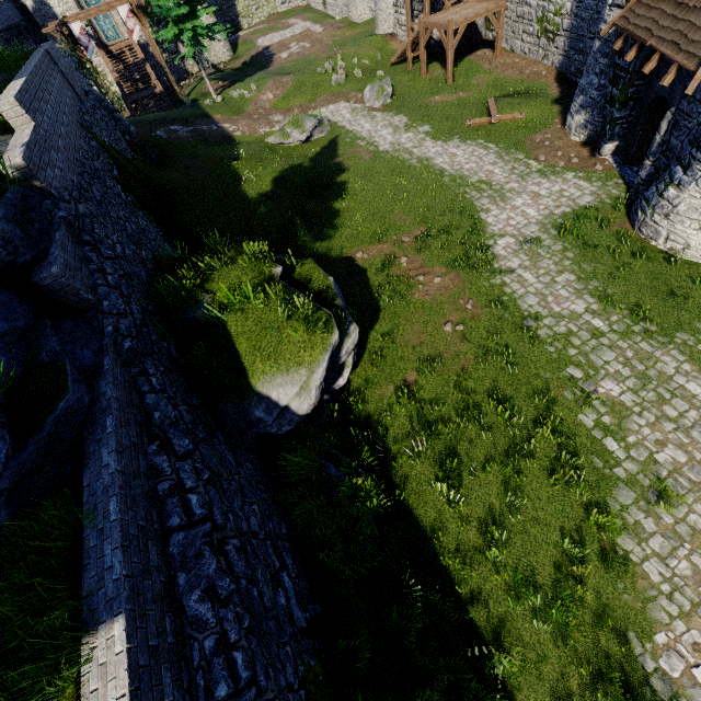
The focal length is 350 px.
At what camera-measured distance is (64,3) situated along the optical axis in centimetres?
3152

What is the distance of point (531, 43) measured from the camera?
22219 mm

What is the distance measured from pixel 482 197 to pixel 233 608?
16.7 meters

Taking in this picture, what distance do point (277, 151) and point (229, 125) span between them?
6.92 metres

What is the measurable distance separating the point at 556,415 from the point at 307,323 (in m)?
6.93

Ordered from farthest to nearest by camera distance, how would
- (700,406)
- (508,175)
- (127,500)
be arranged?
(508,175) → (700,406) → (127,500)

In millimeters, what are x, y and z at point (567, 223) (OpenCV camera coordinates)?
(8355, -4861, 13469)

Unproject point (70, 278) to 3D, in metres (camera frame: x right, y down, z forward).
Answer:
(-5.47, -1.40, 6.85)

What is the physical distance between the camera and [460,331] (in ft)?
37.7

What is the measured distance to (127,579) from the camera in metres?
4.30

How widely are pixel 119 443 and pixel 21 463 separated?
1.15 m

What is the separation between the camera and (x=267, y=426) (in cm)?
804

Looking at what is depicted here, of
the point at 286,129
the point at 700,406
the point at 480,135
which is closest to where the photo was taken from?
the point at 700,406

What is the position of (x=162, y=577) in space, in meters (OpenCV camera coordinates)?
(-2.63, 3.18, 4.91)

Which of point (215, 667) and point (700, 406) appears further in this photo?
point (700, 406)

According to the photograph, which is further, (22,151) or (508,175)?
(508,175)

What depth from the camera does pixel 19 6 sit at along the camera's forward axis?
32.5 metres

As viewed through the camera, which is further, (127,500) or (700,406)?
(700,406)

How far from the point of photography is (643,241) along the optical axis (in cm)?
1218

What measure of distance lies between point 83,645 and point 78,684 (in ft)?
1.22

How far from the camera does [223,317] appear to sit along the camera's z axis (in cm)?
888

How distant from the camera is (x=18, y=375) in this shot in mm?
5602

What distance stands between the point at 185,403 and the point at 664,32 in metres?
17.4
